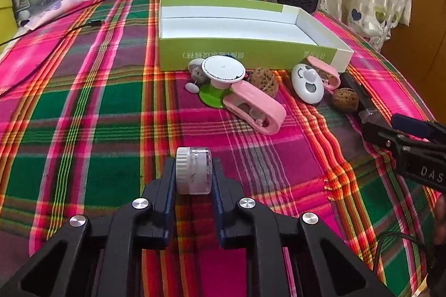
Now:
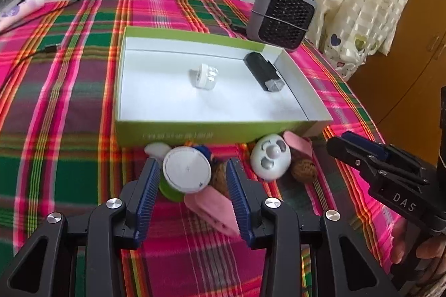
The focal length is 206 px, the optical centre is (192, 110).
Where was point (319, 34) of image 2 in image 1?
[340, 11]
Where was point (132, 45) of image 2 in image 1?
[168, 14]
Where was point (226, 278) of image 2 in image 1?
[273, 178]
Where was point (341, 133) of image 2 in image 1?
[368, 75]
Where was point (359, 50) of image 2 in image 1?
[380, 22]
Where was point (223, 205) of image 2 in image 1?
[261, 95]
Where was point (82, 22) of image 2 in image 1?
[121, 8]
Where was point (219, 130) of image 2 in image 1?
[249, 49]
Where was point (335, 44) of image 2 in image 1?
[357, 18]
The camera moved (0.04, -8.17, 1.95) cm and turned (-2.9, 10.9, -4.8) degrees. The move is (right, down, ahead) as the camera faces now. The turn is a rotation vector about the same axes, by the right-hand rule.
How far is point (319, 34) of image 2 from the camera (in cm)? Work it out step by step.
Match in image 1: (340, 11)
Lens distortion: too large to triangulate
Depth ≈ 67.4 cm
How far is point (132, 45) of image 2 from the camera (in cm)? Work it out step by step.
Match in image 1: (168, 14)
Lens distortion: too large to triangulate
Depth ≈ 24.8 cm
